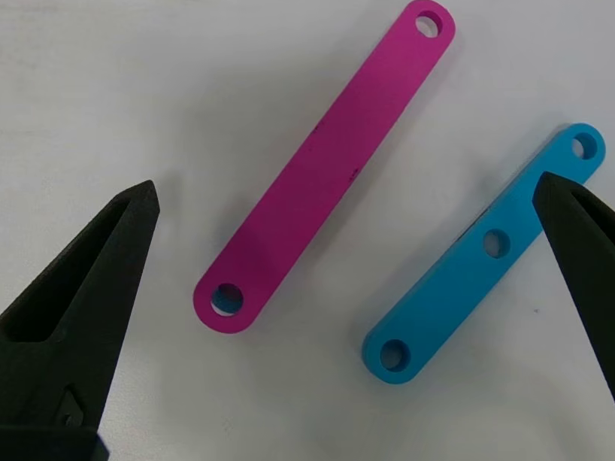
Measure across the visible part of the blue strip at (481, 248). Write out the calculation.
Real size ≈ 1.9 cm
Edges: (465, 233), (506, 271)
Size in pixels = √((506 − 465)² + (271 − 233)²) = 56 px
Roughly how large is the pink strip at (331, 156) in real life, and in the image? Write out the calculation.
Real size ≈ 13.0 cm
Edges: (207, 326), (442, 7)
Size in pixels = √((442 − 207)² + (326 − 7)²) = 396 px
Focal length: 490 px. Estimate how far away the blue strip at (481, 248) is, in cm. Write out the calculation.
Distance from the camera = focal length × real size / size in pixels = 490 × 1.9 / 56 = 16.6 cm
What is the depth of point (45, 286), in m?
0.090
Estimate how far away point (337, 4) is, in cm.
17.5
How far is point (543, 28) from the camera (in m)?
0.189
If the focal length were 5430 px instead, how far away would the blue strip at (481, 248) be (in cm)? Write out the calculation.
Distance from the camera = focal length × real size / size in pixels = 5430 × 1.9 / 56 = 184.2 cm
